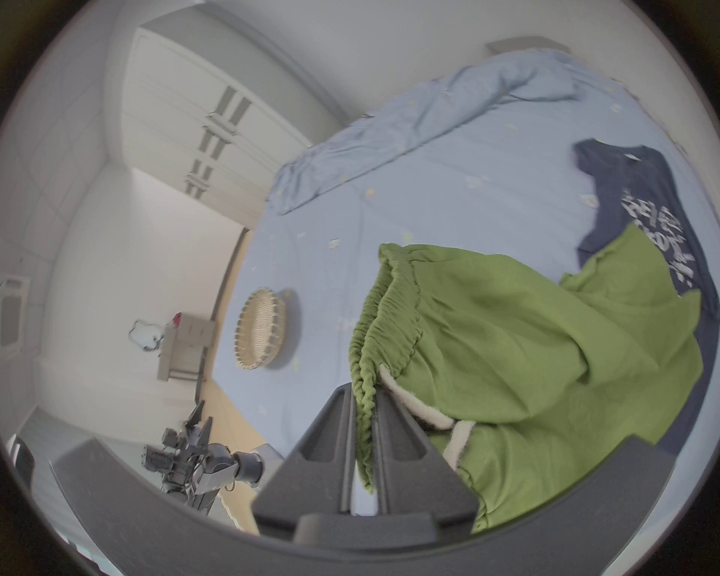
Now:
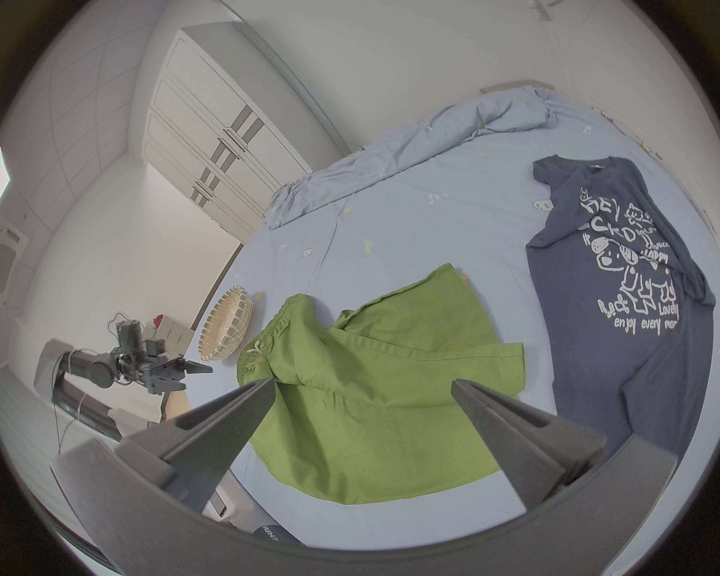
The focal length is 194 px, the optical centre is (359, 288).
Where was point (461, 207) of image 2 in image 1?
[504, 196]
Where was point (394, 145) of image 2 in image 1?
[410, 113]
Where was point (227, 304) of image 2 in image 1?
[254, 305]
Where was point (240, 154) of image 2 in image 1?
[229, 138]
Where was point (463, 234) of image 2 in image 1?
[512, 230]
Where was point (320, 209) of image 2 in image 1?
[335, 190]
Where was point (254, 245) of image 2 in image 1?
[265, 234]
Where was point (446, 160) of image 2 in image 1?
[474, 132]
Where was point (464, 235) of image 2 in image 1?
[512, 231]
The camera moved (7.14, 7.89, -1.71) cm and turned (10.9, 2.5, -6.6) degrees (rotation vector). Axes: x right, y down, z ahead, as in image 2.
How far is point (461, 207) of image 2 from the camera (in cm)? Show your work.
Match in image 1: (504, 196)
Lens distortion: too large to triangulate
Depth by eye ≈ 34.9 cm
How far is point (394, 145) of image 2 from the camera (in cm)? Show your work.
Match in image 1: (410, 113)
Lens distortion: too large to triangulate
Depth by eye ≈ 60.0 cm
